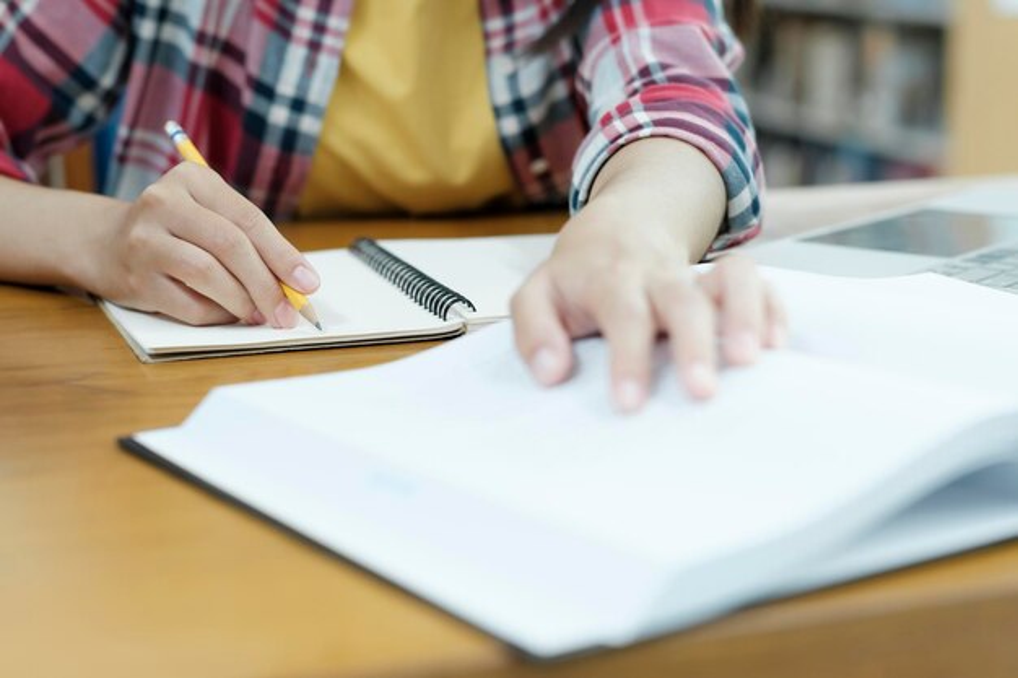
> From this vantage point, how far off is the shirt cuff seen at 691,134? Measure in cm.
111.1 cm, roughly.
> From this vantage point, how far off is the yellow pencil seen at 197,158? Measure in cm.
104.8 cm, roughly.
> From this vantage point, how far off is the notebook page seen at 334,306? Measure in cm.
103.8 cm, roughly.
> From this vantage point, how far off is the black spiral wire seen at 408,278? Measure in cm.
107.3 cm, roughly.
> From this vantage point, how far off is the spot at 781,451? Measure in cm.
74.5 cm, roughly.
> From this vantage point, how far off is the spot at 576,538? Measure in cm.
71.1 cm, roughly.
